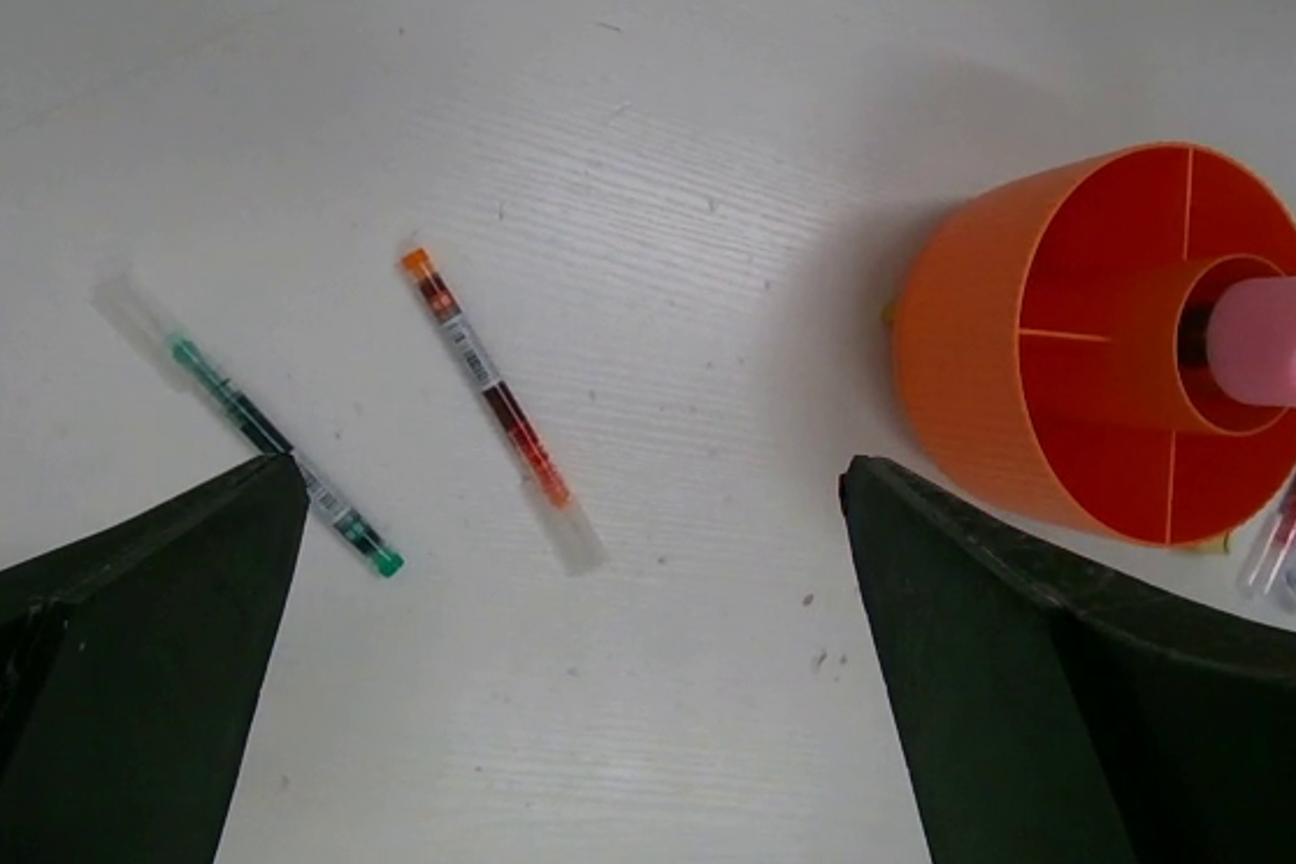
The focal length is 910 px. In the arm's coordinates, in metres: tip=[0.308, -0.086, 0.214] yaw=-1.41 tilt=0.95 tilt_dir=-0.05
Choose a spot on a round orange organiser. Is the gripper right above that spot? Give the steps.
Round orange organiser: pixel (1048, 391)
Where the gripper would land: (439, 435)
Gap right in the picture ≈ 0.224 m
Gap up in the picture ≈ 0.015 m
Picture right, in the arm's axes = (cos(yaw), sin(yaw)) = (cos(-1.41), sin(-1.41)) = (0.160, -0.987)
Picture up, in the arm's axes = (-sin(yaw), cos(yaw)) = (0.987, 0.160)
Move = gap right × picture right + gap up × picture up = 0.224 × (0.160, -0.987) + 0.015 × (0.987, 0.160) = (0.051, -0.219) m
Target = tip + move = (0.308, -0.086) + (0.051, -0.219) = (0.359, -0.305) m
Distance to move = √(0.051² + (-0.219)²) = 0.225 m
Lined up (within 0.02 m)? 0.225 ≥ 0.02, so no
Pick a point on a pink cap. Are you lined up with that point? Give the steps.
Pink cap: pixel (1276, 337)
Where the gripper would land: (439, 435)
Gap right in the picture ≈ 0.235 m
Gap up in the picture ≈ 0.031 m
Picture right, in the arm's axes = (cos(yaw), sin(yaw)) = (cos(-1.41), sin(-1.41)) = (0.160, -0.987)
Picture up, in the arm's axes = (-sin(yaw), cos(yaw)) = (0.987, 0.160)
Move = gap right × picture right + gap up × picture up = 0.235 × (0.160, -0.987) + 0.031 × (0.987, 0.160) = (0.068, -0.227) m
Target = tip + move = (0.308, -0.086) + (0.068, -0.227) = (0.376, -0.313) m
Distance to move = √(0.068² + (-0.227)²) = 0.237 m
Lined up (within 0.02 m)? 0.237 ≥ 0.02, so no
